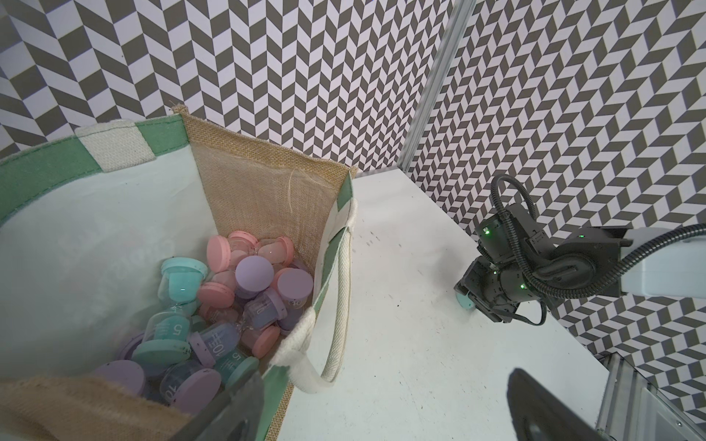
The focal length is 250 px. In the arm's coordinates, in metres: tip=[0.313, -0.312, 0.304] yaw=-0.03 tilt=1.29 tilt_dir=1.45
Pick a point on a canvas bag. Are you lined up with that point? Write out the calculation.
Canvas bag: pixel (116, 198)
Spot straight below the gripper: below the picture
Error right in the picture ≈ -0.214 m
Error up in the picture ≈ 0.154 m
Picture right, in the arm's axes = (cos(yaw), sin(yaw)) = (cos(-0.03), sin(-0.03)) = (1.000, -0.030)
Picture up, in the arm's axes = (-sin(yaw), cos(yaw)) = (0.030, 1.000)
Move = error right * picture right + error up * picture up = -0.214 * (1.000, -0.030) + 0.154 * (0.030, 1.000) = (-0.209, 0.160) m
New position = tip + move = (0.313, -0.312) + (-0.209, 0.160) = (0.104, -0.152) m
Length of the move = sqrt((-0.209)^2 + 0.160^2) = 0.263 m
Lined up (within 0.02 m)? 0.263 >= 0.02, so no
